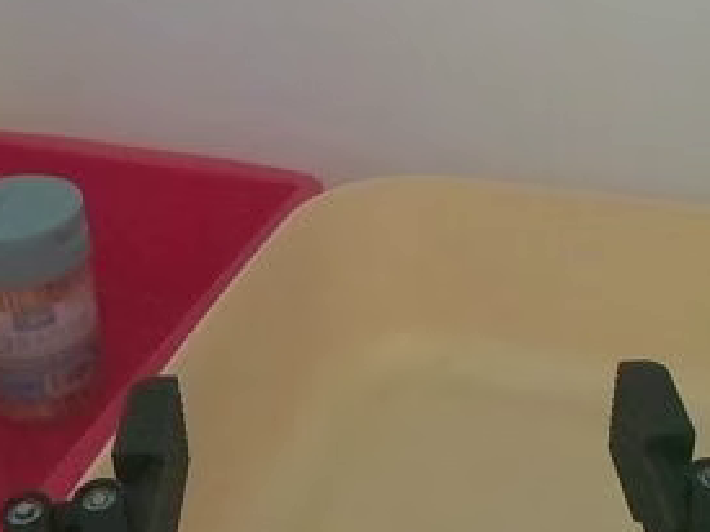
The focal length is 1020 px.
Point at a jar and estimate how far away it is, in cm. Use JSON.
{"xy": [19, 233], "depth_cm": 33.9}
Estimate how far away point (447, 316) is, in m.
0.414
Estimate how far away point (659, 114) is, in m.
0.394
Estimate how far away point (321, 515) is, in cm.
34.3
